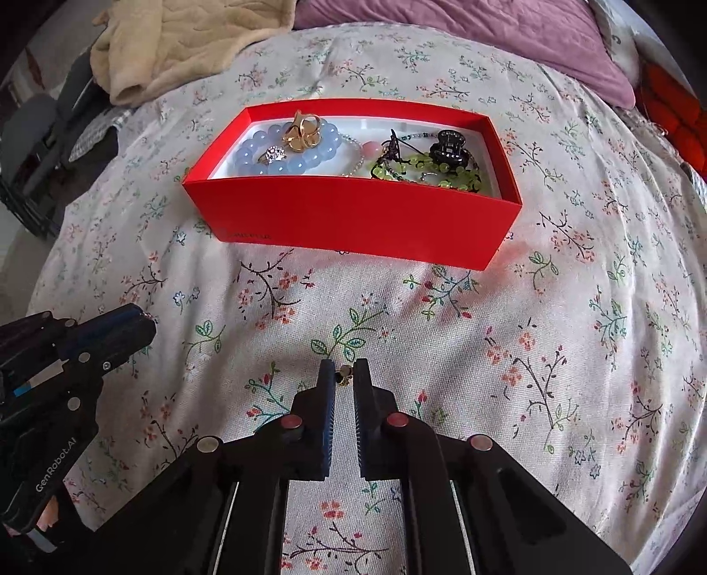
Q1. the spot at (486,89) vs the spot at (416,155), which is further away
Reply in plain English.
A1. The spot at (486,89) is farther.

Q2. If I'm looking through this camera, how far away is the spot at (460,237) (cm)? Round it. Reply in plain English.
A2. Around 13 cm.

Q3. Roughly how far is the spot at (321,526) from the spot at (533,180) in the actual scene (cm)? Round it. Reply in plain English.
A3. 28 cm

